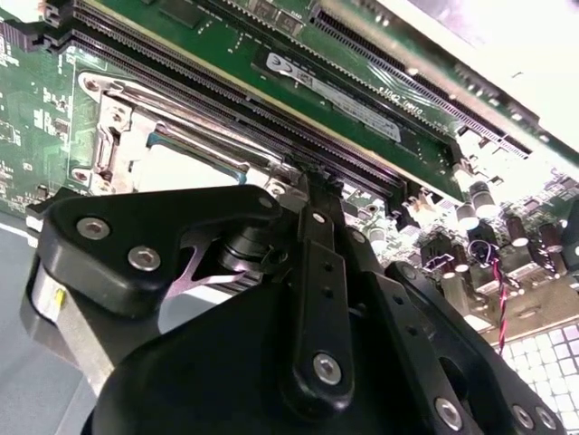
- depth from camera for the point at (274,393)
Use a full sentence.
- The distance between the lens and the point at (274,393) is 6.1 cm.
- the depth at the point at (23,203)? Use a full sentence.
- From the lens, the point at (23,203) is about 19.7 cm away.
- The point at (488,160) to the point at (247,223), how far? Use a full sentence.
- As the crow flies, the point at (488,160) to the point at (247,223) is 9.8 cm.
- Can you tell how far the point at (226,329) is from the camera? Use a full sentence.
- Along the camera's viewing axis, the point at (226,329) is 6.9 cm out.
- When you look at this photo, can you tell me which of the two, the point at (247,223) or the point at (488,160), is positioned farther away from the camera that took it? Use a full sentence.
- Depth comparison of the point at (247,223) and the point at (488,160): the farther is the point at (488,160).
